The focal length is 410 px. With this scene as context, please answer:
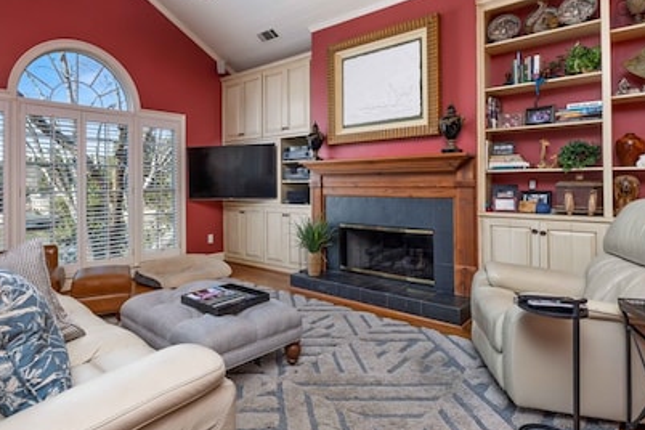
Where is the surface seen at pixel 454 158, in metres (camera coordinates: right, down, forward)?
(1.08, -0.49, 3.52)

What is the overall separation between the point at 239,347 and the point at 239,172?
321 cm

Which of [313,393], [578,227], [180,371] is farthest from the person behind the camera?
[578,227]

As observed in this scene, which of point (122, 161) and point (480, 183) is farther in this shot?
point (122, 161)

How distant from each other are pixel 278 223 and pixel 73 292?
257 centimetres

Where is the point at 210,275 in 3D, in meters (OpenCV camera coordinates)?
(-1.21, 0.63, 4.35)

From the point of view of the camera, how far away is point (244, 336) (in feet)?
7.32

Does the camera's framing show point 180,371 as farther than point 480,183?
No

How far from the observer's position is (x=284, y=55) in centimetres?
526

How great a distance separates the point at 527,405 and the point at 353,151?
277cm

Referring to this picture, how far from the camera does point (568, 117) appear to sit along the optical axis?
3352 millimetres

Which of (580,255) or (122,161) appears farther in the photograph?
(122,161)

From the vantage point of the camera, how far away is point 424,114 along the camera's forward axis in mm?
3798

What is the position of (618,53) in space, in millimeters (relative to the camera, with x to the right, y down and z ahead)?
(2254, -1261, 3305)

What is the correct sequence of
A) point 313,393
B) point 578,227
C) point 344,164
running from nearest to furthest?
point 313,393 → point 578,227 → point 344,164

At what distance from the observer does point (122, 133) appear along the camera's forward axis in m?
4.62

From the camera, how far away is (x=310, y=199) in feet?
15.7

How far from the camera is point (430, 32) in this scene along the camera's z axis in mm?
3648

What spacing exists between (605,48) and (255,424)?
342 cm

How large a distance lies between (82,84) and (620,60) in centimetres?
508

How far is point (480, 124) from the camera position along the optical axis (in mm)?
3579

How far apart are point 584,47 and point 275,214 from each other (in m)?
3.49

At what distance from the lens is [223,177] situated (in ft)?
17.0
